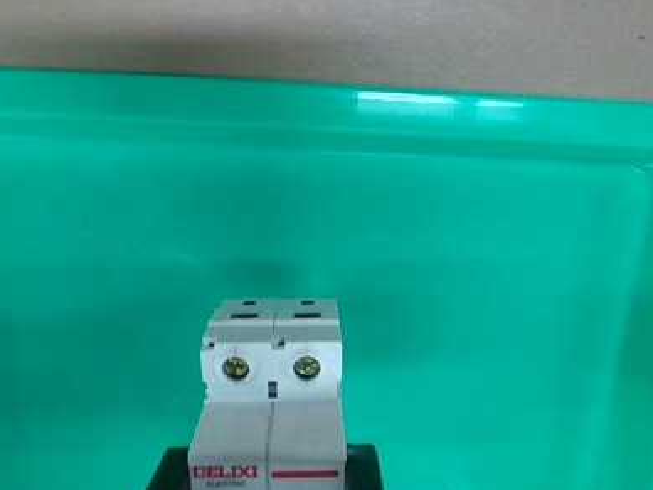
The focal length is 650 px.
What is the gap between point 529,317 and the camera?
25.5 centimetres

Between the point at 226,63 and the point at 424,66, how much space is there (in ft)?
0.224

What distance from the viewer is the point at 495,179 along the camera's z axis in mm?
239

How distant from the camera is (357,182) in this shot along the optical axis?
23.6 centimetres

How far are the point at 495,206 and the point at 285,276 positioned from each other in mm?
82

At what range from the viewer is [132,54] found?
0.218 metres

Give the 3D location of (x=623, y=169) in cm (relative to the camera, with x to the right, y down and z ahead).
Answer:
(10.8, -2.8, 23.9)

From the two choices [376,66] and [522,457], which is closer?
[376,66]

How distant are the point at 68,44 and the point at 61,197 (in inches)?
2.09

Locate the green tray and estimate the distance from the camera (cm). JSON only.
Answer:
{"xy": [22, 260], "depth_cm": 23.6}

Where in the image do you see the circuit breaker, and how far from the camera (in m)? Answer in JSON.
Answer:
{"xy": [273, 418], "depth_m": 0.160}

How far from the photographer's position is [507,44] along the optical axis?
8.86 inches

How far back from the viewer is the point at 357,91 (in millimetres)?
198

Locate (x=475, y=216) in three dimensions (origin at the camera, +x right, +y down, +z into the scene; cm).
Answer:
(5.5, -1.1, 24.2)

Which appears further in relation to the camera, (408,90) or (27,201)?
(27,201)

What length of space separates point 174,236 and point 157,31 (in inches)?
2.82

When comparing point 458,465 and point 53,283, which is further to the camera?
point 458,465

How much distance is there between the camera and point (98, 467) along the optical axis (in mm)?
263

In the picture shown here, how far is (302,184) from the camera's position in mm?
235
